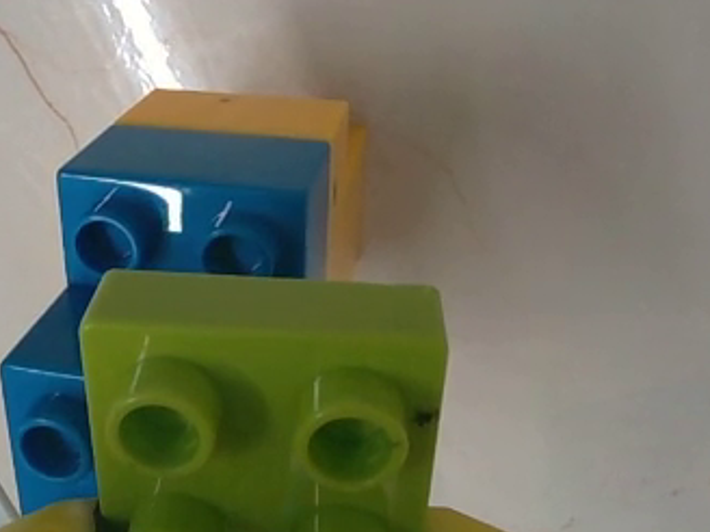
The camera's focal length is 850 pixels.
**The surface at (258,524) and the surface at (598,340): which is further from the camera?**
The surface at (598,340)

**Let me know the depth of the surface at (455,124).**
About 172 mm

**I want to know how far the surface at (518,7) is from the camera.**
About 161 mm

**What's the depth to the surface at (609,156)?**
About 172 mm

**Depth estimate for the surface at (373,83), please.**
About 170 mm

